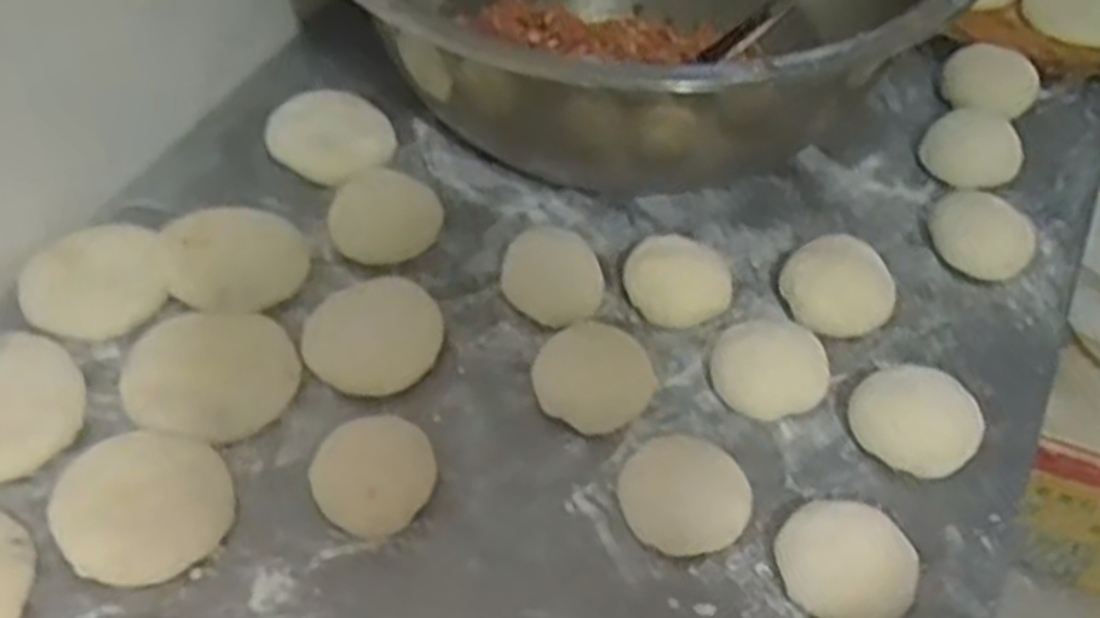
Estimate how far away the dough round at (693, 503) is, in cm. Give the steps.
Edge pixels: (616, 494), (752, 494)
True span ~ 7.2 cm
Span in the image = 752 - 616 = 136 px
Focal length ~ 1070 px
Depth = focal length * true span / span in the image = 1070 * 7.2 / 136 = 56.6 cm
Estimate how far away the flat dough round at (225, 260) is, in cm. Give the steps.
Edge pixels: (163, 259), (310, 259)
True span ~ 9.4 cm
Span in the image = 310 - 163 = 147 px
Depth = focal length * true span / span in the image = 1070 * 9.4 / 147 = 68.4 cm
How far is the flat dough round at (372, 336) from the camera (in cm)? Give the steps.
Edge pixels: (300, 337), (443, 337)
True span ~ 8.5 cm
Span in the image = 443 - 300 = 143 px
Depth = focal length * true span / span in the image = 1070 * 8.5 / 143 = 63.6 cm
